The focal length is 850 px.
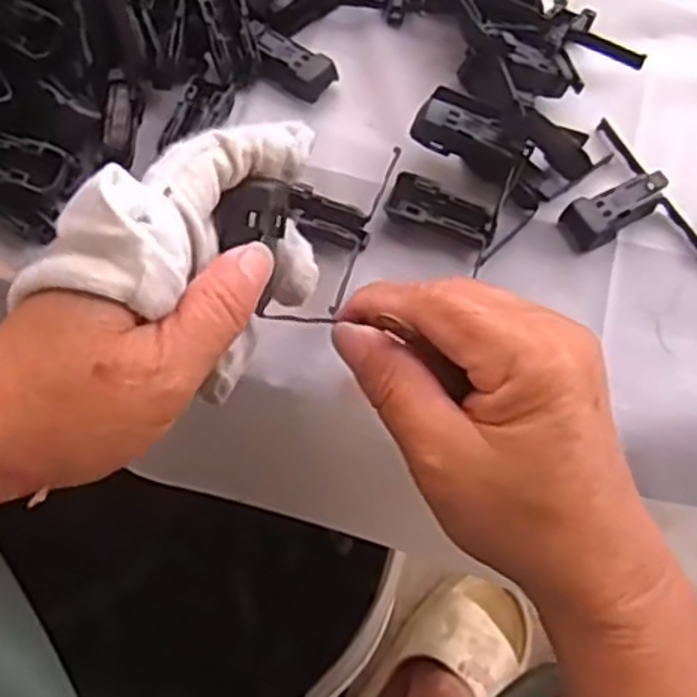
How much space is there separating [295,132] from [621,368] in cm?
16.8

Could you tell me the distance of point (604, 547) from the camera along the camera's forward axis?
25.4cm

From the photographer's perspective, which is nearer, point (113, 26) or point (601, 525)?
point (601, 525)

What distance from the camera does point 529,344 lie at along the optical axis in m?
0.251

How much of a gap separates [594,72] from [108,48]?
228 millimetres

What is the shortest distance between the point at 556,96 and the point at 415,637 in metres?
0.523

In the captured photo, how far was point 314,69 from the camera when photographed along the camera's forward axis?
1.270 ft

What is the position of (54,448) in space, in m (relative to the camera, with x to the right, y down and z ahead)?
(-0.081, 0.027, 0.242)

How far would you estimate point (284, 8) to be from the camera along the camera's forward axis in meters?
0.399

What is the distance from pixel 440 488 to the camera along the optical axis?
26.4cm

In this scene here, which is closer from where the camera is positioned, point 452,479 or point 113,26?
point 452,479

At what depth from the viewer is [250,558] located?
1.596 ft

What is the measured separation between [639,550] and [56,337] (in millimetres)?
183

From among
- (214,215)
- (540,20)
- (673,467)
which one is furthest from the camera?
(540,20)

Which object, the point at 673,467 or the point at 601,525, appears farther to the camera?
the point at 673,467

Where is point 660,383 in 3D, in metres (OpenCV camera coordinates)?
(0.129, 0.014, 0.351)

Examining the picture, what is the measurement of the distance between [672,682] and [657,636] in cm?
1.3

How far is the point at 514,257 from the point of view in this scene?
372 mm

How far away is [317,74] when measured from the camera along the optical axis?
1.269 ft

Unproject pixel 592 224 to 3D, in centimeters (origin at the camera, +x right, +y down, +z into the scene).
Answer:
(10.6, -5.4, 36.2)

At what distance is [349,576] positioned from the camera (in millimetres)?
516

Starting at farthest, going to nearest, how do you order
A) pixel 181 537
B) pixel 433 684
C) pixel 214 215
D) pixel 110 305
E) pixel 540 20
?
pixel 433 684 → pixel 181 537 → pixel 540 20 → pixel 214 215 → pixel 110 305

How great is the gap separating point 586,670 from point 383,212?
201 millimetres
